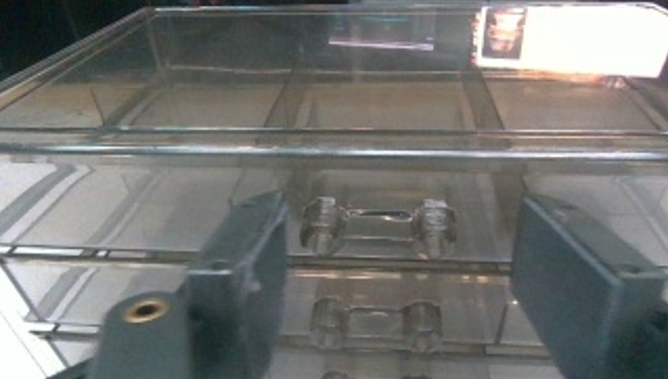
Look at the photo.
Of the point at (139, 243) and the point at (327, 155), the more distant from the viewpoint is the point at (139, 243).
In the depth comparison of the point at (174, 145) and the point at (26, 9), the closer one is the point at (174, 145).
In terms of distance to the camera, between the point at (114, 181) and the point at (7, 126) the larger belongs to the point at (7, 126).
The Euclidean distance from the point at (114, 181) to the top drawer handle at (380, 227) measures 60 millimeters.
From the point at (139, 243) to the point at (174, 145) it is 35 millimeters.
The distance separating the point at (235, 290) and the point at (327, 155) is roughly 31 millimeters.
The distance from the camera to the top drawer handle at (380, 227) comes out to 92 millimeters.
